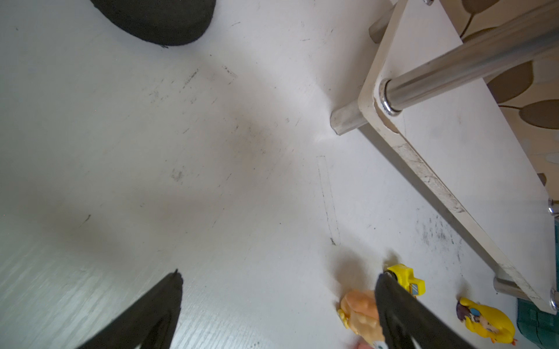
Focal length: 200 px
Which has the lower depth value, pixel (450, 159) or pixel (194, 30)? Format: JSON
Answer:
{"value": "pixel (194, 30)"}
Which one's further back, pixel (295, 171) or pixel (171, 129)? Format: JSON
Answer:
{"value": "pixel (295, 171)"}
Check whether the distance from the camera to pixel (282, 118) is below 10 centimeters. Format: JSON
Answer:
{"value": false}
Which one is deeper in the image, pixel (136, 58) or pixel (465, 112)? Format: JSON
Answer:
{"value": "pixel (465, 112)"}
